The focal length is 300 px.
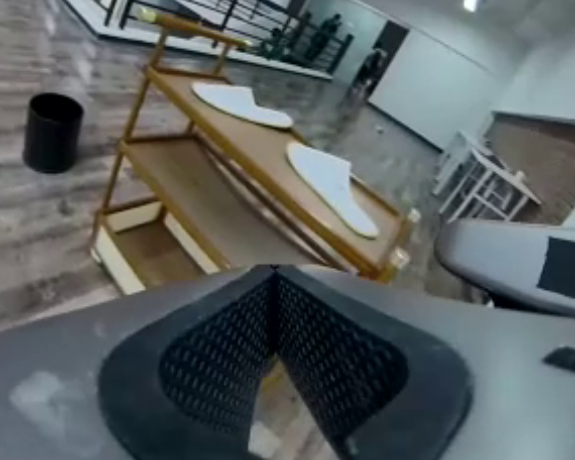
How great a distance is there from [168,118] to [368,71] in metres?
4.707

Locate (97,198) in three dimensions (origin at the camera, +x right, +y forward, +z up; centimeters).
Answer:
(-74.7, 110.8, 8.3)

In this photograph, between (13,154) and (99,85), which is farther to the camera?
(99,85)

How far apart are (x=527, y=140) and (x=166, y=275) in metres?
3.859

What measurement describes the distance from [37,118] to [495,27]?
6.723 metres

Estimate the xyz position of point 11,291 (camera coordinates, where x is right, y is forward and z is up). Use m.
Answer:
(-0.759, 0.723, -0.236)

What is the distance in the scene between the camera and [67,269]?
2.870ft

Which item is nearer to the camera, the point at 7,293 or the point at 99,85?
the point at 7,293

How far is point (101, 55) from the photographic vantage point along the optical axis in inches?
74.36

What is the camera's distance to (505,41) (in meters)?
4.324

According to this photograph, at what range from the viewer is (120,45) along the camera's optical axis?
2.181 m

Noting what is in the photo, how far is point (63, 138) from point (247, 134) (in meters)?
0.830

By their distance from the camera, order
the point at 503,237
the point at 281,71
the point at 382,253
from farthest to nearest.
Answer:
the point at 281,71 > the point at 382,253 > the point at 503,237

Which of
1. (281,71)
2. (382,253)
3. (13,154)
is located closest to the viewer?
(382,253)

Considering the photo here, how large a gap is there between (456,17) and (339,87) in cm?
265.8

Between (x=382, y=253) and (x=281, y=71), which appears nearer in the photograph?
(x=382, y=253)

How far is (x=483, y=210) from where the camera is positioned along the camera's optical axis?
3.235 m

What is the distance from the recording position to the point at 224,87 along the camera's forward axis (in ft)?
2.209

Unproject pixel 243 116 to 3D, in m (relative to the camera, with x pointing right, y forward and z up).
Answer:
(-0.104, 0.678, 0.262)

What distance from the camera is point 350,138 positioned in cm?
358.7

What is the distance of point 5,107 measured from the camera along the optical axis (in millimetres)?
1046

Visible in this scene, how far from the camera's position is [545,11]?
2950 mm

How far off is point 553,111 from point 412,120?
11.043 ft
